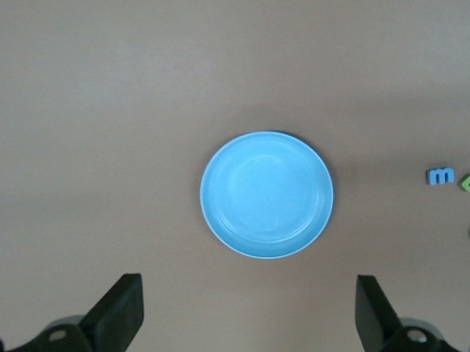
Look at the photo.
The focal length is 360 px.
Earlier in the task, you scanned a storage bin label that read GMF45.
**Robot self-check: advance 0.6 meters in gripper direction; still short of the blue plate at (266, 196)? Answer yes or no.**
no

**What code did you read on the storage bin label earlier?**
The storage bin label read GMF45.

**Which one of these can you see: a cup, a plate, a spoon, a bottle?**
Plate

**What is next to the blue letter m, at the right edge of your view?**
a small green piece

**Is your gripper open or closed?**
open

